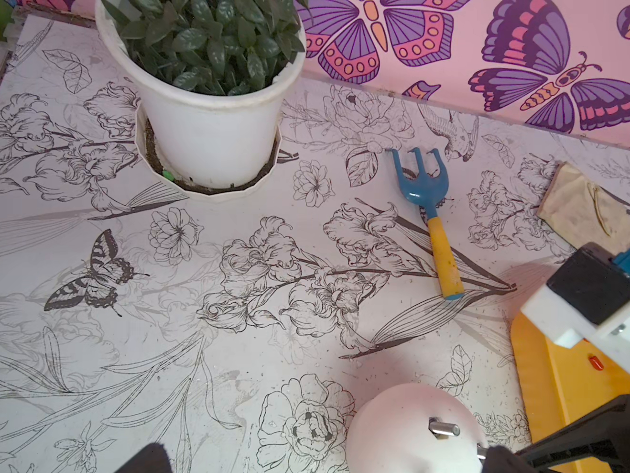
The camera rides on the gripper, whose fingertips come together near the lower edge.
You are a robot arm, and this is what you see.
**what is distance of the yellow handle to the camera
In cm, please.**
40.3 cm from the camera.

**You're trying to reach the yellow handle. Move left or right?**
right

